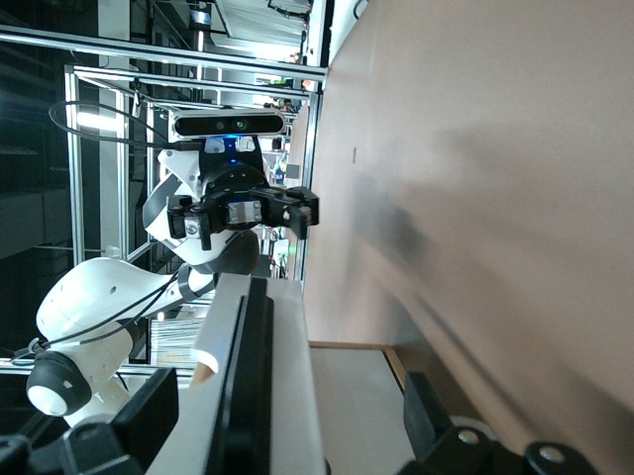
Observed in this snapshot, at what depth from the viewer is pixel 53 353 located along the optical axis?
2.003 ft

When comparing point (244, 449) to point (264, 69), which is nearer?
point (244, 449)

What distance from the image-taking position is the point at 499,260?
0.805 feet

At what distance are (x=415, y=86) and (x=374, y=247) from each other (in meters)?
0.218

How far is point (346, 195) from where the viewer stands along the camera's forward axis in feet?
2.535

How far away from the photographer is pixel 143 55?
3.965 feet

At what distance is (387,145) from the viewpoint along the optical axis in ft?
1.691

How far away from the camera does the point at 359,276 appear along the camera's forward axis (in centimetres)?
62.4

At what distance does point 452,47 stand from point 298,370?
30.2cm

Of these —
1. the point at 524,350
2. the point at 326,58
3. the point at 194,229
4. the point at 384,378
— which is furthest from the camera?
the point at 326,58

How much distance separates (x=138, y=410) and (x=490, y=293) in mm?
217

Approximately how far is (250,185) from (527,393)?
282 millimetres

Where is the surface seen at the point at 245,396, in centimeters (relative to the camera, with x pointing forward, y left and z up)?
(19.4, 3.8, -8.0)

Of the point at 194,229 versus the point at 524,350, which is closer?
the point at 524,350

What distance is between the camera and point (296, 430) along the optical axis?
0.607 ft

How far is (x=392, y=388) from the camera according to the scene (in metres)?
0.351

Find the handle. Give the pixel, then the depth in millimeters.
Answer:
[246,396], 194 millimeters

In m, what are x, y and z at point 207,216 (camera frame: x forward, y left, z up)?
(0.333, 0.097, 0.020)
